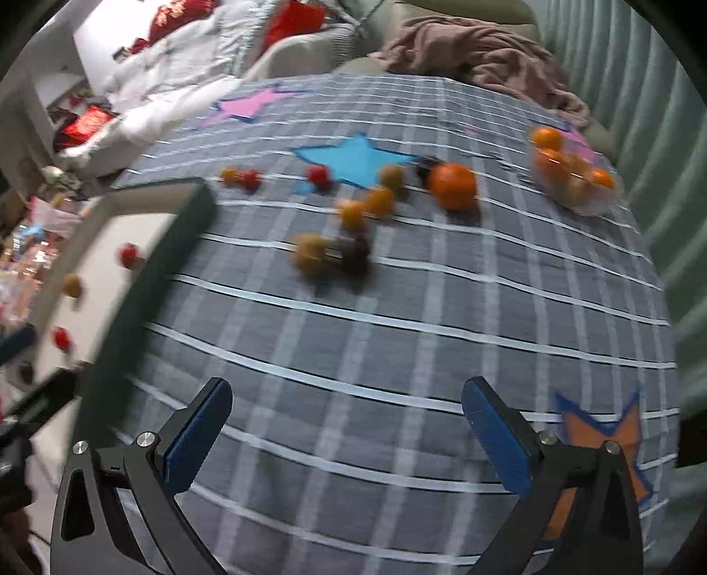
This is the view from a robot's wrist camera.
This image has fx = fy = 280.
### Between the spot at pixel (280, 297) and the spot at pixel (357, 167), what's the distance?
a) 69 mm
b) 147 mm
b) 147 mm

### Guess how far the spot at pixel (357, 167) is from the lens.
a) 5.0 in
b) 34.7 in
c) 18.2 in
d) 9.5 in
d) 9.5 in

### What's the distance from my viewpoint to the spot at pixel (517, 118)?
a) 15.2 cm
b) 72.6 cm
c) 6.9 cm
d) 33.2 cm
d) 33.2 cm

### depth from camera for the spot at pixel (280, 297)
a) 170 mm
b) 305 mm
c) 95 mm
a) 170 mm

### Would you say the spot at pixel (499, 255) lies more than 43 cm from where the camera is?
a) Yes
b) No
b) No

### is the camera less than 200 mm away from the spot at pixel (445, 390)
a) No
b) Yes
b) Yes

